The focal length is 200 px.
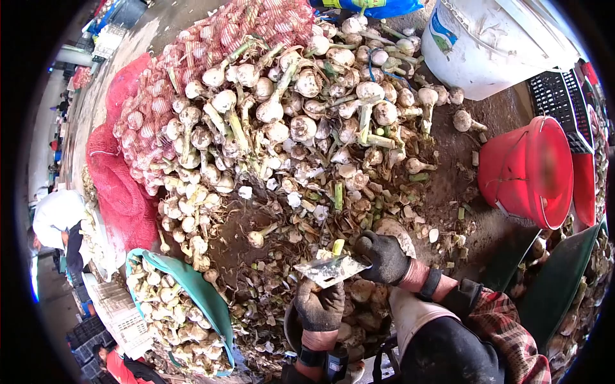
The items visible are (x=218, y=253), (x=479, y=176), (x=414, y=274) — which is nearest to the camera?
(x=414, y=274)

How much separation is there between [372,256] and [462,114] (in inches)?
16.43

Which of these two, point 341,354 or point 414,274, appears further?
point 414,274

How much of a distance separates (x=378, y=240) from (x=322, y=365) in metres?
0.234

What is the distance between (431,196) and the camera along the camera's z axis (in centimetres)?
44.7

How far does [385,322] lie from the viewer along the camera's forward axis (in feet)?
1.322

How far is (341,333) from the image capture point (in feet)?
1.183

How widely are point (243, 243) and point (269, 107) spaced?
1.242 ft

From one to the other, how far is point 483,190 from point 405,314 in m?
0.407

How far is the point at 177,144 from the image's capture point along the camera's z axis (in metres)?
0.340

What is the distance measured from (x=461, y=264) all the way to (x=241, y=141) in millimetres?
638

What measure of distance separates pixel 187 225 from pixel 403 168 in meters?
0.596

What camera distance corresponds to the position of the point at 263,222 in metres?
0.510

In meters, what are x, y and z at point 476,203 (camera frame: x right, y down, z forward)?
(0.437, 0.016, 0.427)

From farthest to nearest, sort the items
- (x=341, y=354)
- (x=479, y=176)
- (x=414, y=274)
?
(x=479, y=176) > (x=414, y=274) > (x=341, y=354)

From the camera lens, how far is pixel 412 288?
0.937 ft

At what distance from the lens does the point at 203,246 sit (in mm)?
517

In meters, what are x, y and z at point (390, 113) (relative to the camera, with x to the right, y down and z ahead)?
(0.138, -0.167, 0.348)

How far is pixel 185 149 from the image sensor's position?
0.329 metres

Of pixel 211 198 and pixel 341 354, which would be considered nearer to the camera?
pixel 341 354

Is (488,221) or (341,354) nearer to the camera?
(341,354)

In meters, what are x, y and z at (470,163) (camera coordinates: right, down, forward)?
(0.414, -0.095, 0.424)

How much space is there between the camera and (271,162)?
1.381 feet
